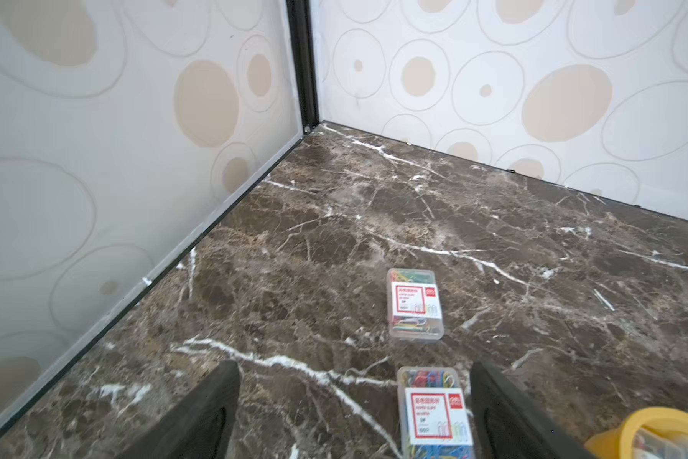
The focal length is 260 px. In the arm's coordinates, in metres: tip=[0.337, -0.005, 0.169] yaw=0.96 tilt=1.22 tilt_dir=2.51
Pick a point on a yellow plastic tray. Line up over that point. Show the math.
Yellow plastic tray: at (613, 438)
Spot straight below the gripper: (345, 436)
Offset right in the picture ≈ 0.180 m
Offset up in the picture ≈ -0.007 m
Picture right, in the arm's axes = (cos(yaw), sin(yaw)) = (cos(0.96), sin(0.96)) = (0.574, 0.819)
Picture up, in the arm's axes = (-sin(yaw), cos(yaw)) = (-0.819, 0.574)
Move = offset right · picture right + offset up · picture up = 0.180 · (0.574, 0.819) + (-0.007) · (-0.819, 0.574) = (0.109, 0.143) m
Goal = tip + move = (0.337, -0.005) + (0.109, 0.143) = (0.446, 0.138) m
Length of the move = √(0.109² + 0.143²) = 0.180 m
Lined up already (within 0.02 m)? 0.180 ≥ 0.02, so no
